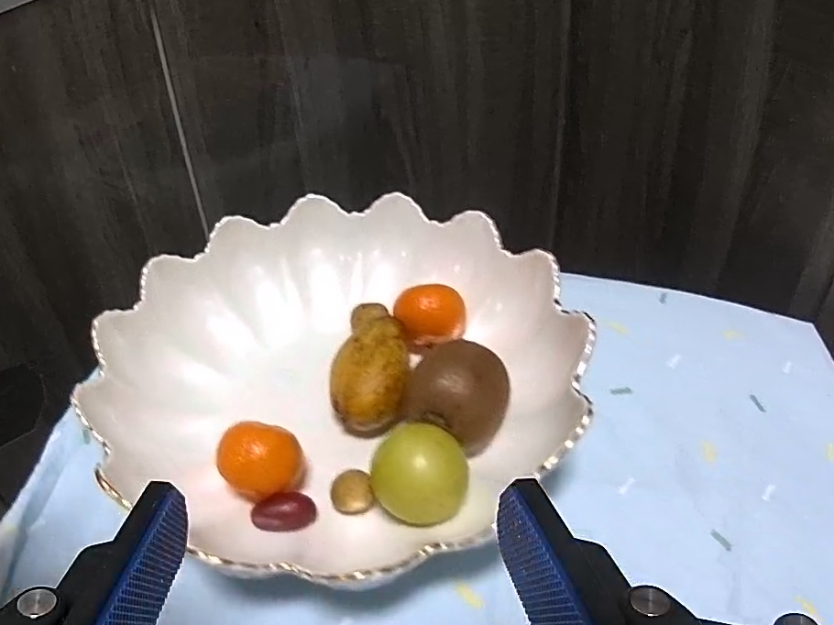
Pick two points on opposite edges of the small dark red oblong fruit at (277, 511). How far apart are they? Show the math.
Real size ≈ 3.3 cm
Edge pixels: (251, 511), (316, 511)
Size in pixels = 316 − 251 = 65 px
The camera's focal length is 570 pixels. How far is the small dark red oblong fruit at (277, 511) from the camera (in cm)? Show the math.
Distance from the camera = focal length × real size / size in pixels = 570 × 3.3 / 65 = 28.9 cm
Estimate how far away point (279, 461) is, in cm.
27.5
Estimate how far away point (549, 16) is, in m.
0.526
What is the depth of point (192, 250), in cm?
56.1
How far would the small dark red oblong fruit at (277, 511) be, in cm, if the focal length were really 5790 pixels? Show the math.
Distance from the camera = focal length × real size / size in pixels = 5790 × 3.3 / 65 = 294.0 cm
